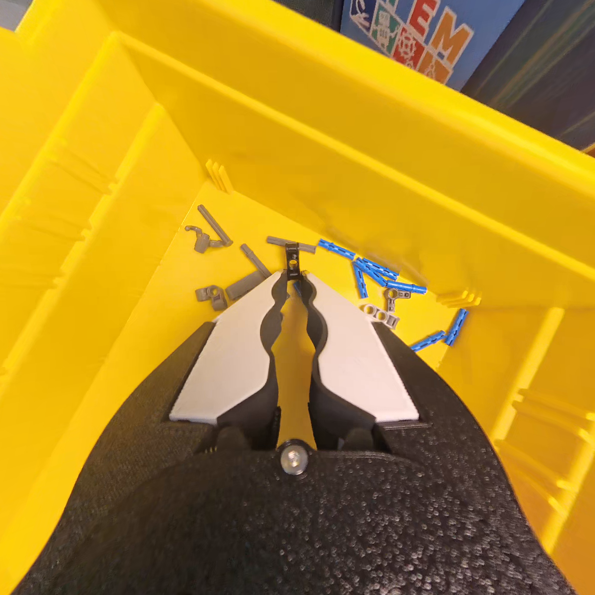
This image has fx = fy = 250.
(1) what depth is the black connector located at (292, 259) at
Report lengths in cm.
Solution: about 14.9 centimetres
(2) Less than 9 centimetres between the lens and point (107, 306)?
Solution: nope
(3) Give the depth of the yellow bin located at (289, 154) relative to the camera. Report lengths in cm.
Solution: about 9.9 centimetres
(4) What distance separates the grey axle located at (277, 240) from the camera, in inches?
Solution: about 6.0 inches
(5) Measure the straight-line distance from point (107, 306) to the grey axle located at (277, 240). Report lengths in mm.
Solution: about 100 millimetres
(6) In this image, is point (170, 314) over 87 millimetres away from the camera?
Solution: yep
